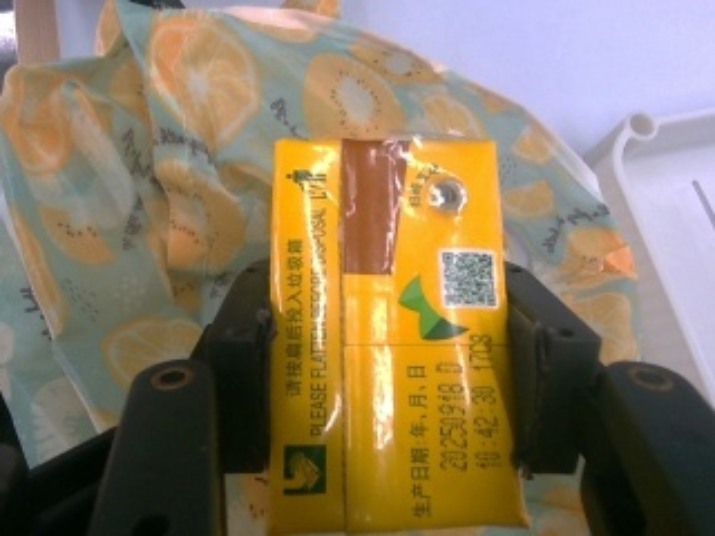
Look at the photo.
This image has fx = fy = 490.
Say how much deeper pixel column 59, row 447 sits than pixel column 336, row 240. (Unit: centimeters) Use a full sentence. The extra depth of pixel column 59, row 447 over pixel column 336, row 240 is 5.7 centimetres.
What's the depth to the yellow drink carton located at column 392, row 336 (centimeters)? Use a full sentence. The camera's distance to the yellow drink carton located at column 392, row 336 comes out to 8.3 centimetres.
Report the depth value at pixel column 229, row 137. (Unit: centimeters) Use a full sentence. From where the picture was taken, pixel column 229, row 137 is about 17.5 centimetres away.
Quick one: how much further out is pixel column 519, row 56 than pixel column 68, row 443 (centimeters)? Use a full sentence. The extra depth of pixel column 519, row 56 over pixel column 68, row 443 is 14.5 centimetres.
